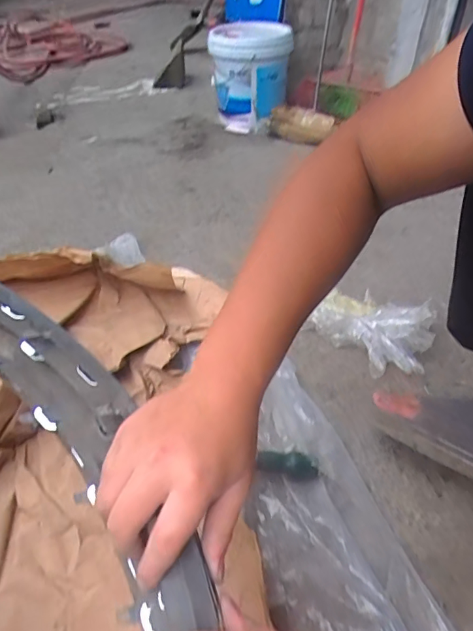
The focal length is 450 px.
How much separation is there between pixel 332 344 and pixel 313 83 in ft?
3.427

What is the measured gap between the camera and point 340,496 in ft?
1.895

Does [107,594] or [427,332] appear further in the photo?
[427,332]

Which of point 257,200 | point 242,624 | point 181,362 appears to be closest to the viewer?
point 242,624

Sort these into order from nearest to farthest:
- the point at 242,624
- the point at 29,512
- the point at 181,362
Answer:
the point at 242,624, the point at 29,512, the point at 181,362

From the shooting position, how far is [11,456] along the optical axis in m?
0.576

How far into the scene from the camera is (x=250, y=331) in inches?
13.05

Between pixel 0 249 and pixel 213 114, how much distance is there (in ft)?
2.945

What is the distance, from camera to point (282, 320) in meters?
0.345

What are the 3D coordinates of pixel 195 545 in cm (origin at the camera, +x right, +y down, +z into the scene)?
(-2.7, 14.9, 29.4)

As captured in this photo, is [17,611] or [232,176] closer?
[17,611]

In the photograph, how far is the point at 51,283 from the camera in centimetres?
81.7

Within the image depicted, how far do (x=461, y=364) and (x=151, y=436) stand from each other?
1.998 ft

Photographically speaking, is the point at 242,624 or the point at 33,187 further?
the point at 33,187

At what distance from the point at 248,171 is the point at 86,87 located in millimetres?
897

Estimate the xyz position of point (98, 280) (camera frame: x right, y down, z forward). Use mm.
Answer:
(-252, -64, 832)

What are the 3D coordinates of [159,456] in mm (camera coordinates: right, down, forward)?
(-49, 89, 285)

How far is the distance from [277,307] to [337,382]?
414 mm

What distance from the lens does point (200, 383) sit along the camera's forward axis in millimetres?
333

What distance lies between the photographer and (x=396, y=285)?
2.991ft

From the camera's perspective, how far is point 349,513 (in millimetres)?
561

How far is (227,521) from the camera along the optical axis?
30.7 centimetres

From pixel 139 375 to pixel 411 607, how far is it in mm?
435
